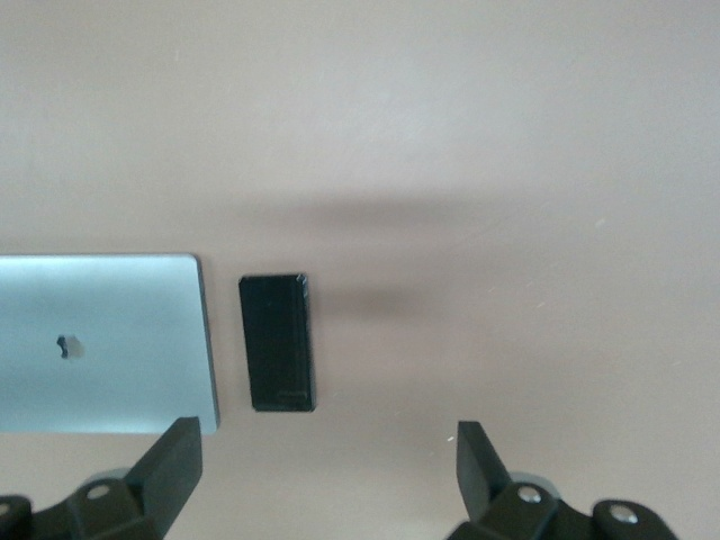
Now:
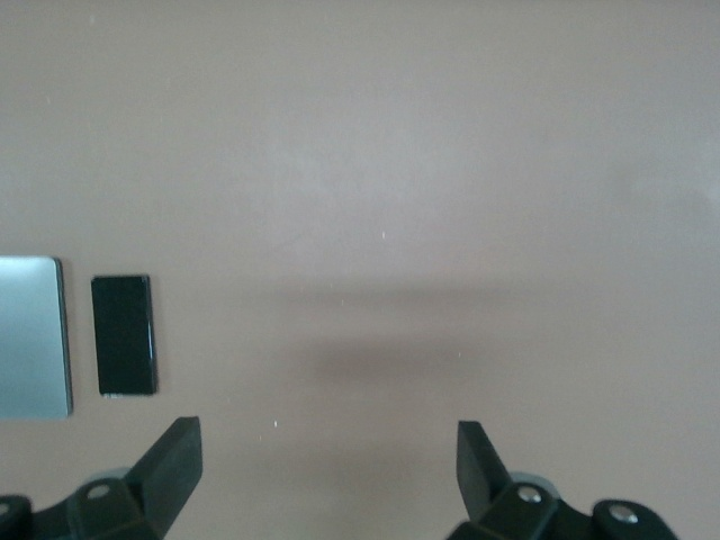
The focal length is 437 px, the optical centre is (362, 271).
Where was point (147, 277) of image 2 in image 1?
[303, 276]
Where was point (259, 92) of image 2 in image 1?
[454, 39]
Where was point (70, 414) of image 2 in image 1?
[218, 428]
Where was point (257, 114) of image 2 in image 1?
[449, 69]
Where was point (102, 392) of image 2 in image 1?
[255, 403]
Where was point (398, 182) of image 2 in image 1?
[627, 158]
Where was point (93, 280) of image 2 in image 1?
[241, 280]
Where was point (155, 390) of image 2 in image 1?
[314, 403]
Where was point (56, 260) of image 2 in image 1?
[197, 257]
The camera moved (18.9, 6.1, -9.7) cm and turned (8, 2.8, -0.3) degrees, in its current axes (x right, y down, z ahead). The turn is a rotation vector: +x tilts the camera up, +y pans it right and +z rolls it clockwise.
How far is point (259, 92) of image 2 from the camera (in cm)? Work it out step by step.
Same point in image 1: (454, 39)
Lens distortion: small
With the camera's turn undone = (454, 39) rotated by (-8, -2.8, 0.3) degrees = (428, 114)
Shift in x = 428 − 259 = 169 px
Pixels from centre = 428 − 362 = 66 px
Depth = (focal length × move right − pixels from centre × move ahead) / shift = (437 × 18.9 − 66 × (-9.7)) / 169 = (8259.3 − (-640.2)) / 169 = 8899.5 / 169 = 52.7 cm
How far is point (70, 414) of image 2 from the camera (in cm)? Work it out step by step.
Same point in image 1: (218, 428)
Lens distortion: small
With the camera's turn undone = (218, 428) rotated by (-8, -2.8, 0.3) degrees = (183, 504)
Shift in x = 183 − 70 = 113 px
Pixels from centre = 183 − 362 = -179 px
Depth = (focal length × move right − pixels from centre × move ahead) / shift = (437 × 18.9 − (-179) × (-9.7)) / 113 = (8259.3 − 1736.3) / 113 = 6523 / 113 = 57.7 cm
